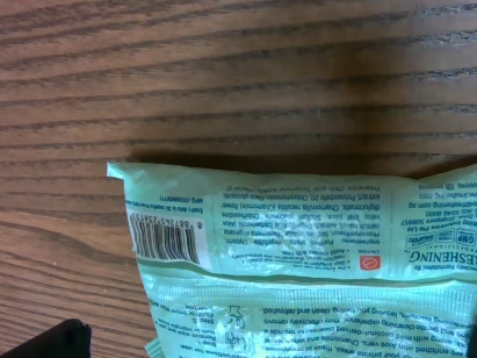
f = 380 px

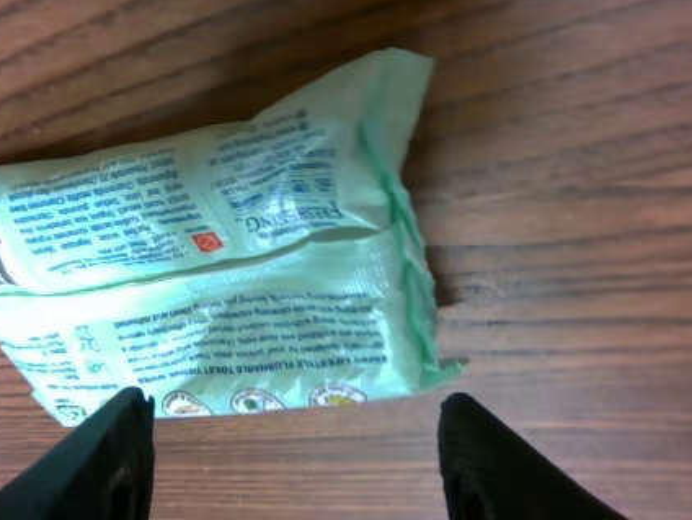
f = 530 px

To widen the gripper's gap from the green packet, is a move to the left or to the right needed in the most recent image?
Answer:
right
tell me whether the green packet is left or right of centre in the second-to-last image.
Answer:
right
